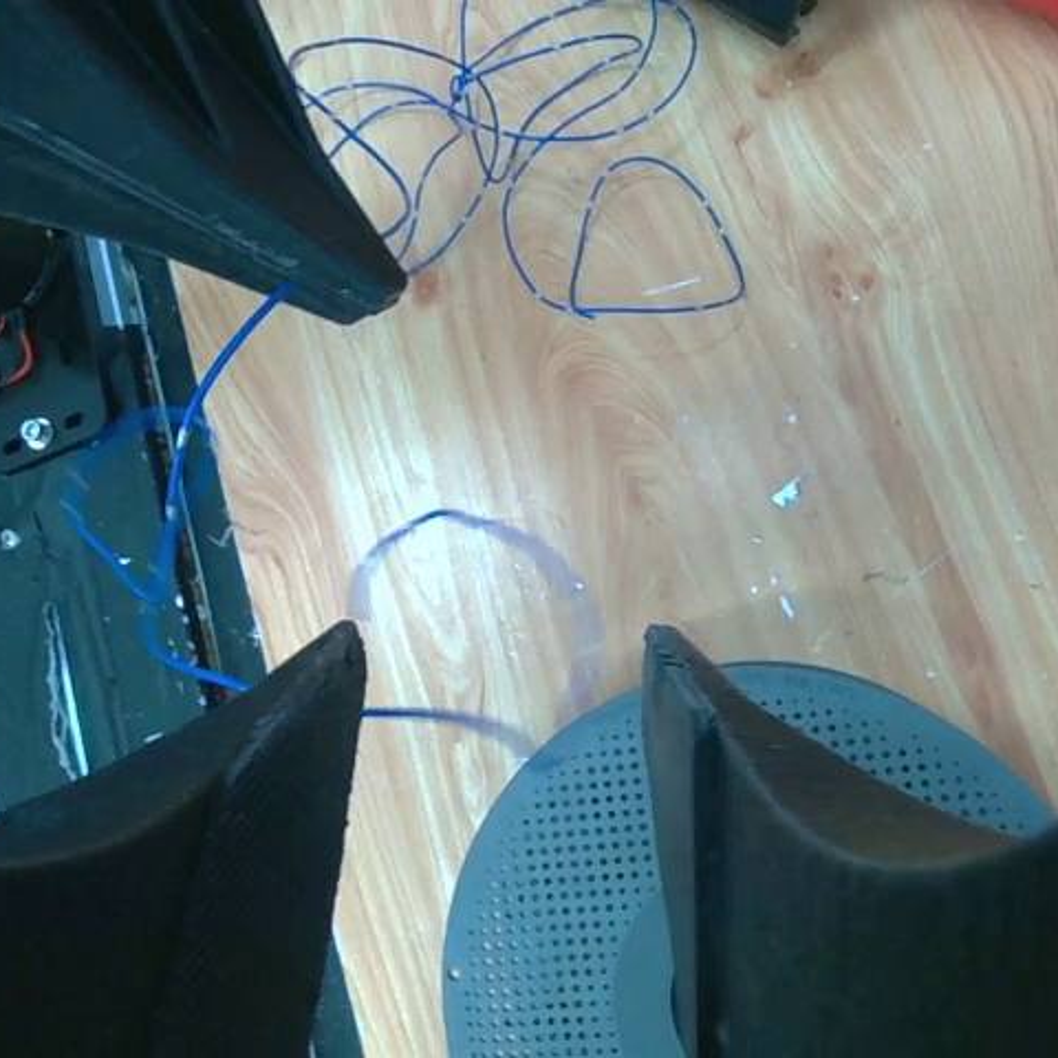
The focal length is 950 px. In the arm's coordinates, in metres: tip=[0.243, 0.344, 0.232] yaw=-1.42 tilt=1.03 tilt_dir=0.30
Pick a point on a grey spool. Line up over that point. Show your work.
Grey spool: at (556, 946)
Where the gripper would land: (667, 658)
Error right in the picture ~ -0.028 m
Error up in the picture ~ -0.089 m
Picture right, in the arm's axes = (cos(yaw), sin(yaw)) = (cos(-1.42), sin(-1.42)) = (0.150, -0.989)
Picture up, in the arm's axes = (-sin(yaw), cos(yaw)) = (0.989, 0.150)
Move = error right * picture right + error up * picture up = -0.028 * (0.150, -0.989) + (-0.089) * (0.989, 0.150) = (-0.092, 0.014) m
Target = tip + move = (0.243, 0.344) + (-0.092, 0.014) = (0.151, 0.358) m
Distance to move = sqrt((-0.092)**2 + 0.014**2) = 0.093 m
Lined up to begin with (within 0.02 m)? 0.093 >= 0.02, so no
